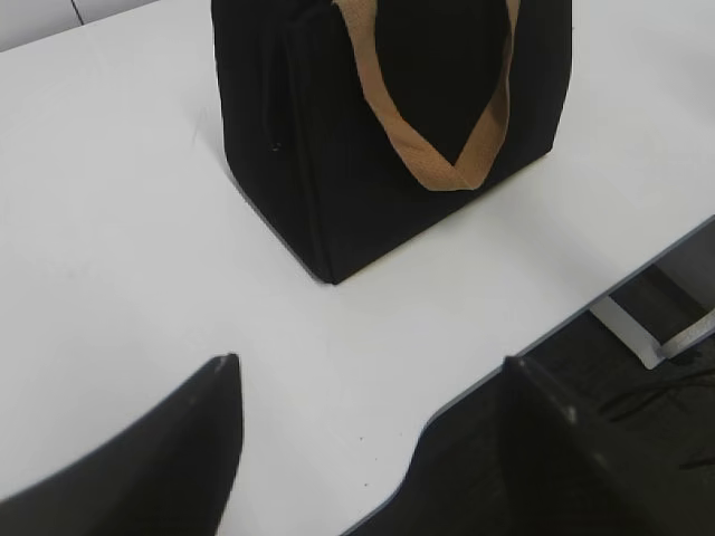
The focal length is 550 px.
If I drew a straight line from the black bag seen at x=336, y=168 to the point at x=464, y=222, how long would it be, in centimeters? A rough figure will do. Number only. 14
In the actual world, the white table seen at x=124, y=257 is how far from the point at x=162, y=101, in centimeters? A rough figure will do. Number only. 19
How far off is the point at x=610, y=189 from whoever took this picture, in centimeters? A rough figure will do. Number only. 46
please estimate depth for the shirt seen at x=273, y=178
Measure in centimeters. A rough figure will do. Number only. Not in this picture.
